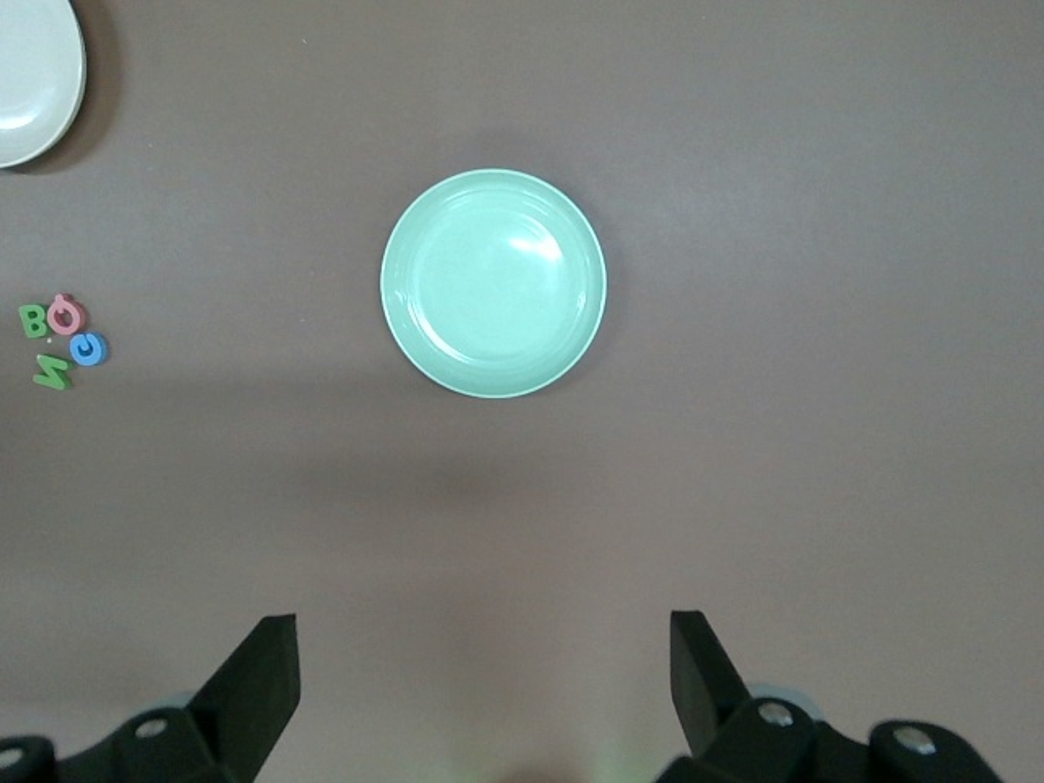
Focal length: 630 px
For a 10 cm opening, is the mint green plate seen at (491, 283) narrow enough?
No

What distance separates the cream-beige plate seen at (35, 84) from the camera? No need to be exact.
56 cm

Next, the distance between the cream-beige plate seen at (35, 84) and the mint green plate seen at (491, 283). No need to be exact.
44 cm

